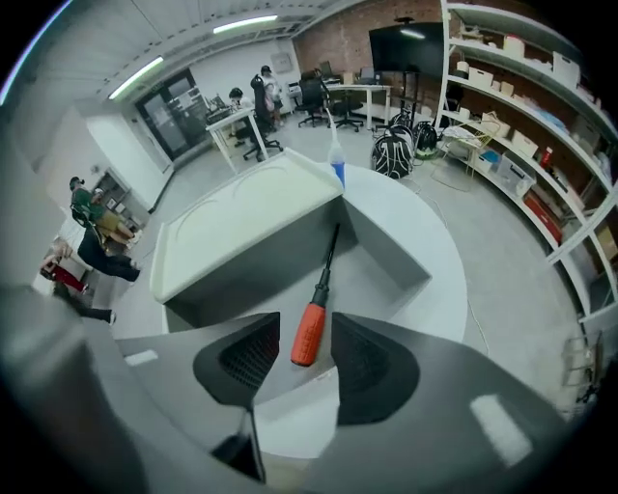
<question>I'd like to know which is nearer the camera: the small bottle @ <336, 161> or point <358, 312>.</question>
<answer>point <358, 312></answer>
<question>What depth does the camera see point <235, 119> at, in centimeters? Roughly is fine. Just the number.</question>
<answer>130</answer>
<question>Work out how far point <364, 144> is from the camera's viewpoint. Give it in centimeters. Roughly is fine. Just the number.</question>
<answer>173</answer>
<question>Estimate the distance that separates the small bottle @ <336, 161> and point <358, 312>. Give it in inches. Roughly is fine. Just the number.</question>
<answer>9</answer>
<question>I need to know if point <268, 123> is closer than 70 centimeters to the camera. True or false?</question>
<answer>false</answer>
